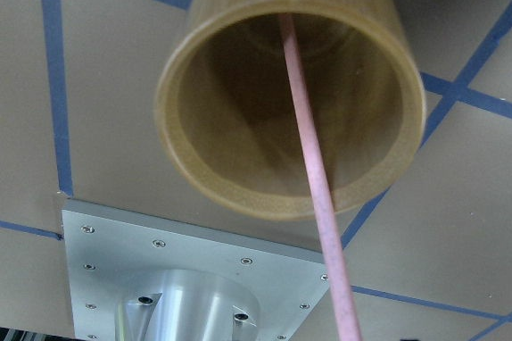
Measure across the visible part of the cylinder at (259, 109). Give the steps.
Real size ≈ 7.9 cm
Edge pixels: (155, 109), (424, 109)
Size in pixels = 424 - 155 = 269 px
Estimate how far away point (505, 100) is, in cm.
26.1
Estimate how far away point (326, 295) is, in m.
0.442
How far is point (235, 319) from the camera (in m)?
0.402
